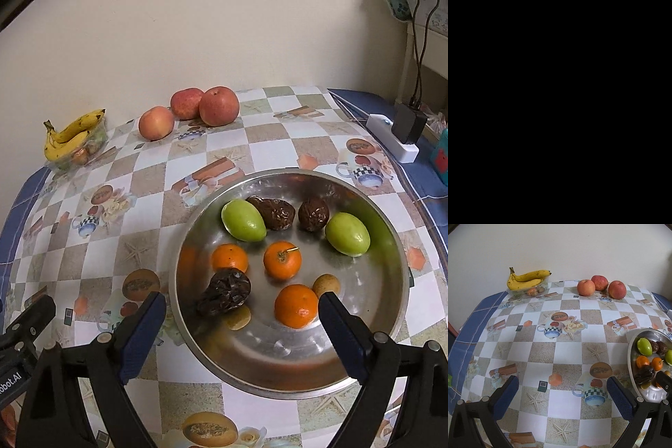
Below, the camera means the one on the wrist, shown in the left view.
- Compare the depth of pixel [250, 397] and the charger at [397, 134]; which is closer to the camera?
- Pixel [250, 397]
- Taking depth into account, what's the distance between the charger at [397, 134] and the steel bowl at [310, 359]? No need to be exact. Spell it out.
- Fourteen inches
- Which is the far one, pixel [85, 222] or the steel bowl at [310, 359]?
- Pixel [85, 222]
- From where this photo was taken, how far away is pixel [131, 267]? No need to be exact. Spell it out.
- Nine inches
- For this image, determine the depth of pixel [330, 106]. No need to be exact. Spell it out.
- Fourteen inches
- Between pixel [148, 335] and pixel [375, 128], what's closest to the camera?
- Pixel [148, 335]
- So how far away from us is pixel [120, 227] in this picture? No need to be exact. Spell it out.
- Eleven inches
